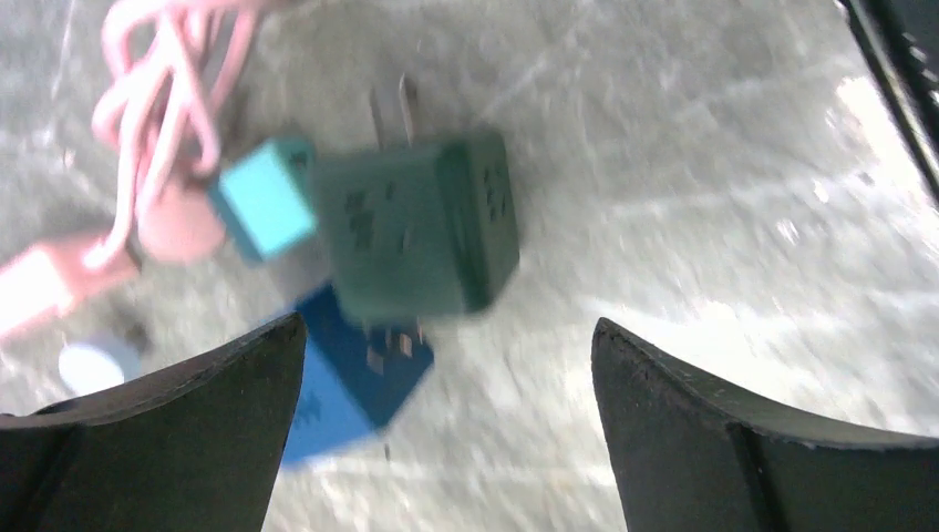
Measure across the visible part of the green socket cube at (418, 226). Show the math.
Real size ≈ 5.2 cm
Edge pixels: (404, 148), (434, 316)
Size in pixels = √((434 - 404)² + (316 - 148)²) = 171 px
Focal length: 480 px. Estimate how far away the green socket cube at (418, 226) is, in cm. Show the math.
Depth = focal length · real size / size in pixels = 480 · 5.2 / 171 = 14.6 cm
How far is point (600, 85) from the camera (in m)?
0.17
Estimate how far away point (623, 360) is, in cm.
11.8
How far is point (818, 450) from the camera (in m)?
0.05
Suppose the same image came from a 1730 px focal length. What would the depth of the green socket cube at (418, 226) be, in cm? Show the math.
Depth = focal length · real size / size in pixels = 1730 · 5.2 / 171 = 52.6 cm
